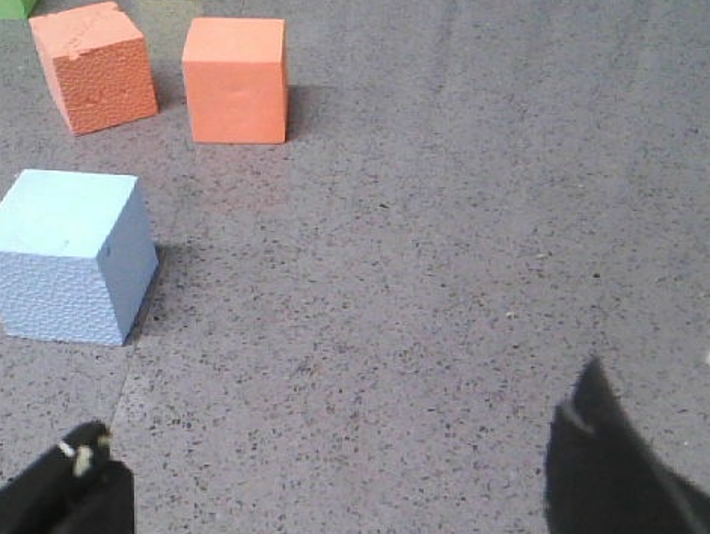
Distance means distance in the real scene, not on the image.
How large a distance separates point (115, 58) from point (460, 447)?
0.330 meters

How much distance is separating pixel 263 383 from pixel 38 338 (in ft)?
0.385

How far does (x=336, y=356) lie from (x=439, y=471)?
76mm

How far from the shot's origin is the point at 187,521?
0.296m

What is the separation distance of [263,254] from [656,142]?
0.278 metres

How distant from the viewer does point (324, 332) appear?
37.3 centimetres

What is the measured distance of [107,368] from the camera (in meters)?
0.353

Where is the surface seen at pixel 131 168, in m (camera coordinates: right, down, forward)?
(-0.144, -0.064, 0.472)

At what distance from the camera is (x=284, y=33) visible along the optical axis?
487 millimetres

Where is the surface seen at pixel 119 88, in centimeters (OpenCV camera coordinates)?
(-15.8, -12.0, 49.2)

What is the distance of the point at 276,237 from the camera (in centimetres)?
42.6

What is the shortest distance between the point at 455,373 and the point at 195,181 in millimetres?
211

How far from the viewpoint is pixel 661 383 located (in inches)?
14.03

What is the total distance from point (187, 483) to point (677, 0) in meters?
0.603

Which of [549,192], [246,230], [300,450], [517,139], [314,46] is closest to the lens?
[300,450]

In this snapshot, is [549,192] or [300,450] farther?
[549,192]

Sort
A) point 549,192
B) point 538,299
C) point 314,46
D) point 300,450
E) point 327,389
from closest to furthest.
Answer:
point 300,450, point 327,389, point 538,299, point 549,192, point 314,46

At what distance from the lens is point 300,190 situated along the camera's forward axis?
1.506 feet

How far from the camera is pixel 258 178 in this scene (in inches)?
18.40

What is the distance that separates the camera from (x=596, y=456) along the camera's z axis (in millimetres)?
98

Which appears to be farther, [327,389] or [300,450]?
[327,389]

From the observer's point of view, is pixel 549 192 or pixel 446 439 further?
pixel 549 192

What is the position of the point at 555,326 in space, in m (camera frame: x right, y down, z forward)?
(0.101, 0.030, 0.381)
